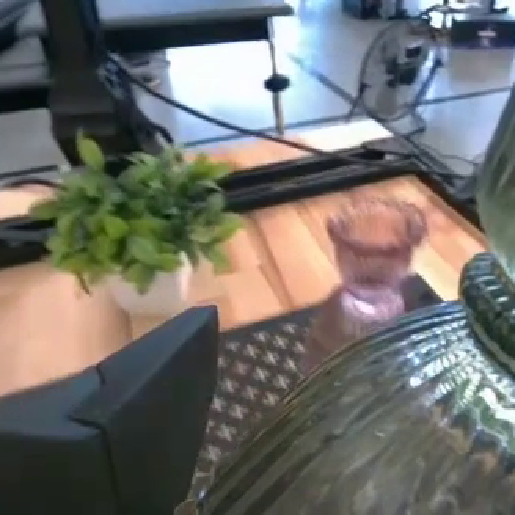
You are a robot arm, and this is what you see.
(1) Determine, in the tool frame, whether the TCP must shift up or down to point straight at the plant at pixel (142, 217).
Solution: down
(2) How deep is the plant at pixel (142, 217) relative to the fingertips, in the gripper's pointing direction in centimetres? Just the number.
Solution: 28
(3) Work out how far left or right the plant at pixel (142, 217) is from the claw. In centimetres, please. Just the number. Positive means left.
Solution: 15
